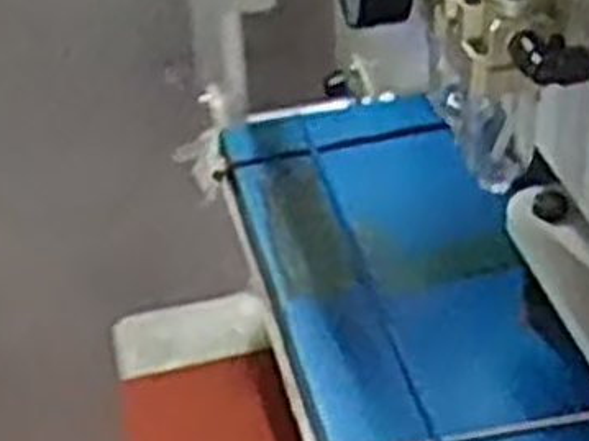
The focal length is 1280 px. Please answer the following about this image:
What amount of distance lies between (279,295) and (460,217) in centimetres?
10.8

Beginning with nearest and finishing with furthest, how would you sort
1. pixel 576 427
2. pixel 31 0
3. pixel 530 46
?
1. pixel 530 46
2. pixel 576 427
3. pixel 31 0

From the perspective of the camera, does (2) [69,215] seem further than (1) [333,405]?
Yes

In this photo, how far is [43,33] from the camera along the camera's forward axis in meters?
1.198

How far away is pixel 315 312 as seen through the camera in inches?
26.03

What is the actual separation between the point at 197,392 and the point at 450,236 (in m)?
0.196

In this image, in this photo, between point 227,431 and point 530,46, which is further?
point 227,431

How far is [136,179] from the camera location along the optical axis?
4.302ft

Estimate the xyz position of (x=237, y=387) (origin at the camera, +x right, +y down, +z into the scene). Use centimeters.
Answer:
(-3.5, 10.4, 80.5)

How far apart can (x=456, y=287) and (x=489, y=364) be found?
0.064 m

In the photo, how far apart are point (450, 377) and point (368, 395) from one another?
0.134ft

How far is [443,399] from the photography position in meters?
0.611

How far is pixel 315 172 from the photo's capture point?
2.514 ft

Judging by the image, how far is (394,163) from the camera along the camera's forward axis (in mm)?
750

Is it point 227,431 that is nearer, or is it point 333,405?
point 333,405

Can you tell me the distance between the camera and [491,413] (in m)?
0.599

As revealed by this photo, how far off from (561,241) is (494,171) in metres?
0.061

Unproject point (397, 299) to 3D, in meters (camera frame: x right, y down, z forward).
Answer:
(0.055, 0.042, 0.674)

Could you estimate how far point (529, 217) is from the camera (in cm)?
60.7

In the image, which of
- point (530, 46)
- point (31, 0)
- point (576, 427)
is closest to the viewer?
point (530, 46)

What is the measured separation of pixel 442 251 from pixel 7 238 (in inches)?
29.87

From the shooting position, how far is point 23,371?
1456 millimetres

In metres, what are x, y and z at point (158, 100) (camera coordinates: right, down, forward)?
(-0.130, -0.115, 1.238)
